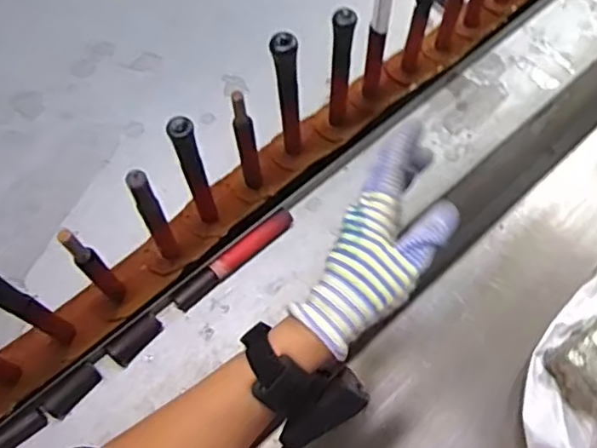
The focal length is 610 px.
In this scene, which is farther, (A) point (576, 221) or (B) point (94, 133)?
(A) point (576, 221)

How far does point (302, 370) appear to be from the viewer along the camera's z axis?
16.45 inches

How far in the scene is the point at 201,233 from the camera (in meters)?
0.56

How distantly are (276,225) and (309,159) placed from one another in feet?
0.24

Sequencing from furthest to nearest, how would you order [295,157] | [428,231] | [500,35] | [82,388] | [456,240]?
[456,240] > [500,35] > [295,157] > [82,388] > [428,231]

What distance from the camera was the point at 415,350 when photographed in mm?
704

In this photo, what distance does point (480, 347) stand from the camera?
70.1 centimetres

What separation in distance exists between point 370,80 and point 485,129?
0.440 feet

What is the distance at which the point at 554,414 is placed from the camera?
24.71 inches

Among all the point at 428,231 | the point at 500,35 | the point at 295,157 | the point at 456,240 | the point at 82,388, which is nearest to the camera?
the point at 428,231

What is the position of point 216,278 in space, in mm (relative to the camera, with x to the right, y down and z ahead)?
(-74, 49, 555)

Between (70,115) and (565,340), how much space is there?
1.969ft

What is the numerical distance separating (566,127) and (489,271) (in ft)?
0.84

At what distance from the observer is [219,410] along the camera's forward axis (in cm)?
42.1

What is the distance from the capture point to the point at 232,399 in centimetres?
42.1

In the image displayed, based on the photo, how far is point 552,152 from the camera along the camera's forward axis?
0.83 meters

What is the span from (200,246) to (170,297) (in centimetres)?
5.3

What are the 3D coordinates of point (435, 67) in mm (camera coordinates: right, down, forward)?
(144, -164, 631)

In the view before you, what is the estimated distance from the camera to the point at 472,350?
0.70 metres

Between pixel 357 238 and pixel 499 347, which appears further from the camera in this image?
pixel 499 347

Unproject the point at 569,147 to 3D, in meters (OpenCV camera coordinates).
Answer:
(0.380, -0.107, 0.832)

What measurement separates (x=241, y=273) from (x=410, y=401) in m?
0.27

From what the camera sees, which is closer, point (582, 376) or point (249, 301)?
point (249, 301)
